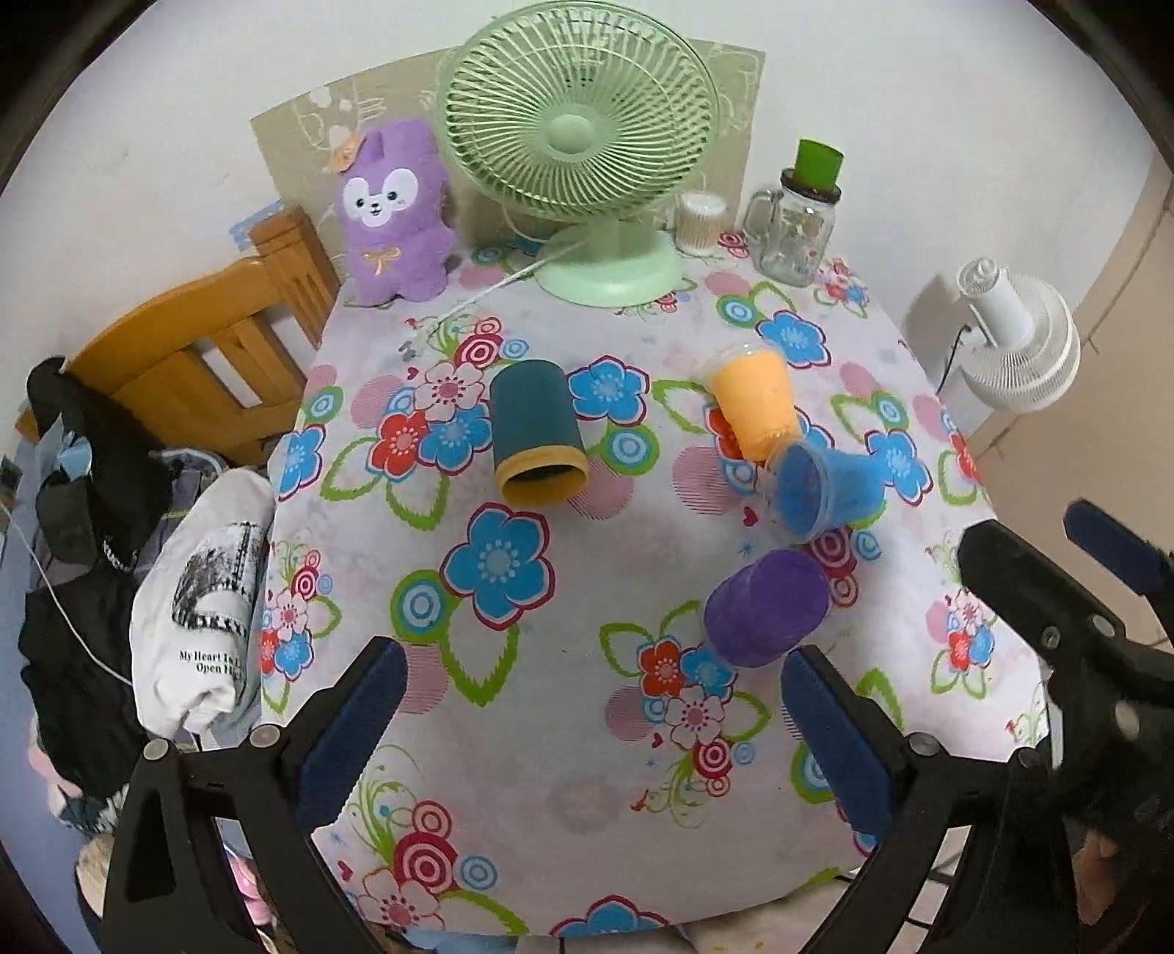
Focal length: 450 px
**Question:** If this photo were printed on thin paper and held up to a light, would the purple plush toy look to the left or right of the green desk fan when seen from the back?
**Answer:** right

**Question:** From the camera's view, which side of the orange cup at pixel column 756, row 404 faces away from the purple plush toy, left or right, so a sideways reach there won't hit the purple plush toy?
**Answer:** right

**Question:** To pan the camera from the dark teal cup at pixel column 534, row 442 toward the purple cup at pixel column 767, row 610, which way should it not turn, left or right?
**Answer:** left

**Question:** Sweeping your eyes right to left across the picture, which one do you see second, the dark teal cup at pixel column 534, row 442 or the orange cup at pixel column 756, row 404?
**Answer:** the dark teal cup

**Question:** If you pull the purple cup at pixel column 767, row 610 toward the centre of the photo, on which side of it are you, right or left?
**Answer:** left

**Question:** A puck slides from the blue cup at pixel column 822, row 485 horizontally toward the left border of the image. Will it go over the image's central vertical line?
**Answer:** yes

